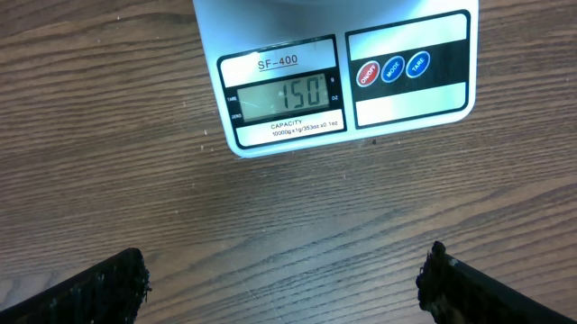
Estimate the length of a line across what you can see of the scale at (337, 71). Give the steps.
Physical size ≈ 15.4 cm
Opposite edges: (211, 78), (475, 78)
Size in pixels = 475 - 211 = 264 px
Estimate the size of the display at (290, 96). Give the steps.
Physical size ≈ 5.2 cm
Opposite edges: (240, 105), (326, 90)
Size in pixels = sqrt((326 - 240)^2 + (105 - 90)^2) = 87 px
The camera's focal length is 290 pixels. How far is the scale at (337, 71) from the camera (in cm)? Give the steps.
Depth = focal length * physical size / size in pixels = 290 * 15.4 / 264 = 16.9 cm
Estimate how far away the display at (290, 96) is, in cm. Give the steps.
Depth = focal length * physical size / size in pixels = 290 * 5.2 / 87 = 17.3 cm
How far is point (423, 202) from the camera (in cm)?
20.5
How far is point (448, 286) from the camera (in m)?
0.09
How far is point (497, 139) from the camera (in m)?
0.20
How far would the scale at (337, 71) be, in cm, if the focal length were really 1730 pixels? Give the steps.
Depth = focal length * physical size / size in pixels = 1730 * 15.4 / 264 = 100.9 cm
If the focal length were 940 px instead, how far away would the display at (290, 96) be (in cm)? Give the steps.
Depth = focal length * physical size / size in pixels = 940 * 5.2 / 87 = 56.2 cm
